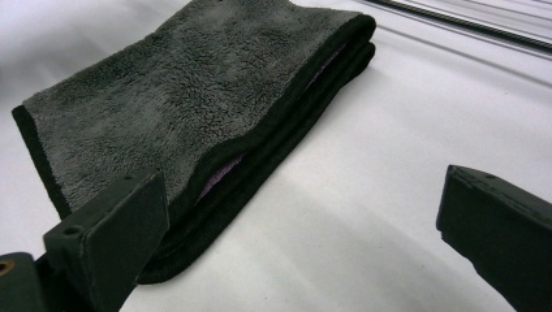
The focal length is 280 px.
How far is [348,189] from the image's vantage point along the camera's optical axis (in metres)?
0.144

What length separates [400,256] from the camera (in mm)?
122

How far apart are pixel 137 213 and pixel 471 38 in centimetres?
22.1

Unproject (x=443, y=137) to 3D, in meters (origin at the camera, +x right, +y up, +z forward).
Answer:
(0.089, 0.010, 0.150)

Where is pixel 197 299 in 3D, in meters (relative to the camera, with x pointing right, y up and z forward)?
(-0.035, -0.065, 0.127)

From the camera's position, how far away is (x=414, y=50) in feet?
0.622

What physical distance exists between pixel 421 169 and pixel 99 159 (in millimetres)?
174

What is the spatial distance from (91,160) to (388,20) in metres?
0.222

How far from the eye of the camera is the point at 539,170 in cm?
13.2

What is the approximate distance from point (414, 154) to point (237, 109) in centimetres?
9.8

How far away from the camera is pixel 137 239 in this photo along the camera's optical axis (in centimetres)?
7.2

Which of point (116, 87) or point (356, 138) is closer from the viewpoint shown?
point (356, 138)

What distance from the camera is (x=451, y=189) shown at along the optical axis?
82mm

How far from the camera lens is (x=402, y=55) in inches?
7.44

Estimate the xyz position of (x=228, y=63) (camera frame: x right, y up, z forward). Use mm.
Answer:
(-30, 59, 181)

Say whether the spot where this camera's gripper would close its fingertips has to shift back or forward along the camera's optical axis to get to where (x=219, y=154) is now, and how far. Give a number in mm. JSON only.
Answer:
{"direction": "forward", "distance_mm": 27}

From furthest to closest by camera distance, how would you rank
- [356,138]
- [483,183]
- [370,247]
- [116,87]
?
[116,87], [356,138], [370,247], [483,183]

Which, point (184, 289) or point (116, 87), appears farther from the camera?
point (116, 87)

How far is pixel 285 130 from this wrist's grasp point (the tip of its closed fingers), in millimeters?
48

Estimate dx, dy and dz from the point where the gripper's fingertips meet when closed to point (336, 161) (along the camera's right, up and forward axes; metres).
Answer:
(0.024, 0.003, 0.041)

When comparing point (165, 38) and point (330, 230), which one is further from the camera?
point (165, 38)

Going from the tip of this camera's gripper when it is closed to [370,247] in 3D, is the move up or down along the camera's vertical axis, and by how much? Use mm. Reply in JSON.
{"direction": "down", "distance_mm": 35}

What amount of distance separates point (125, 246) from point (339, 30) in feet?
0.486

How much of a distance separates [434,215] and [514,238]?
2.60 inches

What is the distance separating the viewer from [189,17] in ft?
0.716

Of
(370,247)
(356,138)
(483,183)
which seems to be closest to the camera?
(483,183)

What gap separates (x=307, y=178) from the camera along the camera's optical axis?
151 mm
